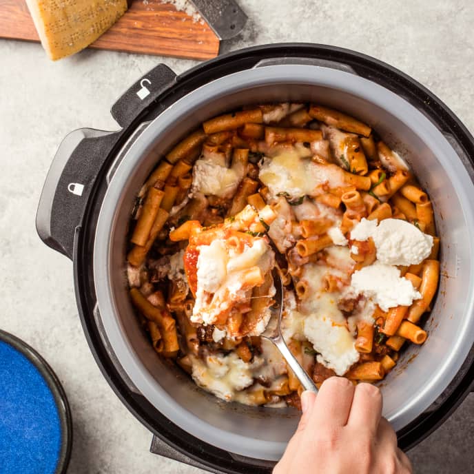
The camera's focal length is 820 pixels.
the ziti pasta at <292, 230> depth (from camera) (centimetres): 55.6
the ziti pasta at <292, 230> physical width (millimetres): 207
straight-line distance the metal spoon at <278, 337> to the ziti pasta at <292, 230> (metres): 0.073
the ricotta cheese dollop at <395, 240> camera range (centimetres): 53.4
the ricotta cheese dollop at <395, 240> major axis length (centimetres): 5.2
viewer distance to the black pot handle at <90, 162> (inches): 21.3
